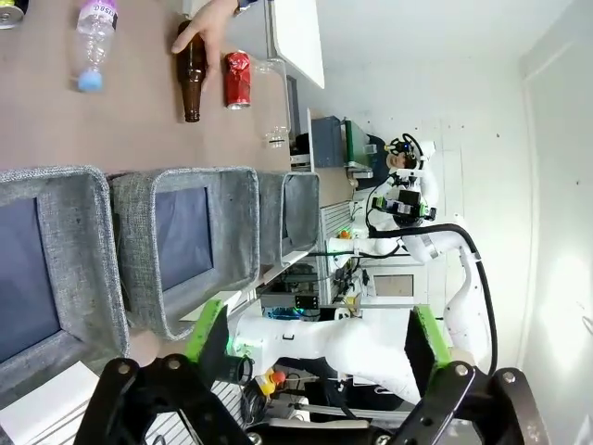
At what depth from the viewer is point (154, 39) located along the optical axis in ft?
1.401

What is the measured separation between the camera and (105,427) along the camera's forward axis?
0.224ft

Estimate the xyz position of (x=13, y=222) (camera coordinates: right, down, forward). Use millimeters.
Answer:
(-287, -16, 242)

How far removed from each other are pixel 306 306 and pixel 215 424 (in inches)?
85.29

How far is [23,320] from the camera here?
249 millimetres

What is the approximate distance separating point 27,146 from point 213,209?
0.355m

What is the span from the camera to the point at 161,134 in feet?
1.506

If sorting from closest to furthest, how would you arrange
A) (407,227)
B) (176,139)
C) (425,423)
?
(425,423) < (176,139) < (407,227)

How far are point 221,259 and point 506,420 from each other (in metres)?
0.567

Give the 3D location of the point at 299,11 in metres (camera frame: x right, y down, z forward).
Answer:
(-0.013, -0.850, 1.051)

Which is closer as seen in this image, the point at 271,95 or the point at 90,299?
the point at 90,299

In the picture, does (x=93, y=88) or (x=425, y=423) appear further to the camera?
(x=93, y=88)

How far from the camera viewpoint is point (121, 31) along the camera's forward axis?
35.5 centimetres

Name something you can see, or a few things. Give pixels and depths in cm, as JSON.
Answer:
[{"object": "red can", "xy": [238, 78], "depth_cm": 61.0}]

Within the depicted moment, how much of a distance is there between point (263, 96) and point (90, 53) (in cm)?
54.0

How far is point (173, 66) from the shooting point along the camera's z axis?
1.575 feet

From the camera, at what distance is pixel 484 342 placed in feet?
2.473

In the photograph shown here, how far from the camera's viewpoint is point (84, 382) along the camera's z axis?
0.857ft
